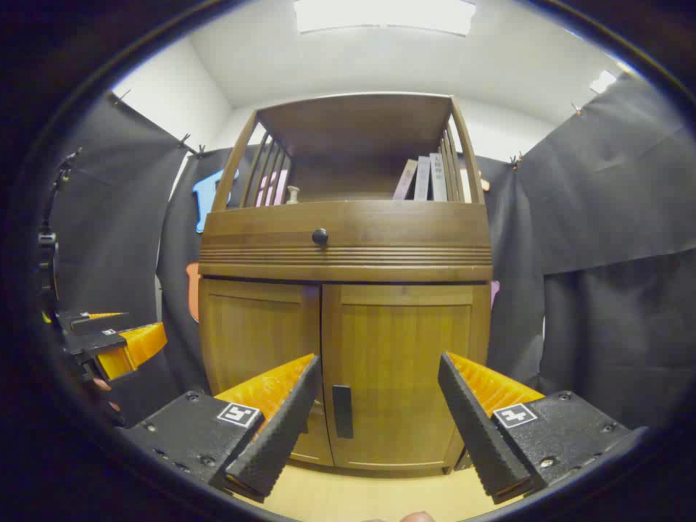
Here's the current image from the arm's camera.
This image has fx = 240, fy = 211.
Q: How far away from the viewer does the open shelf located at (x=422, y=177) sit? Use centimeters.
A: About 62.8 centimeters.
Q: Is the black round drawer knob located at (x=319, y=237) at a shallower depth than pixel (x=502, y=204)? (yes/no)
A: yes
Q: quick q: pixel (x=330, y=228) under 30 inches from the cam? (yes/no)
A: yes
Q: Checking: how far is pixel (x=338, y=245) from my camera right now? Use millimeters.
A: 377 millimeters.
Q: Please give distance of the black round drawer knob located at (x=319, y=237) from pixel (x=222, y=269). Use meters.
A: Estimated: 0.207 meters.
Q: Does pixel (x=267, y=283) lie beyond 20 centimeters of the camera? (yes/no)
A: yes
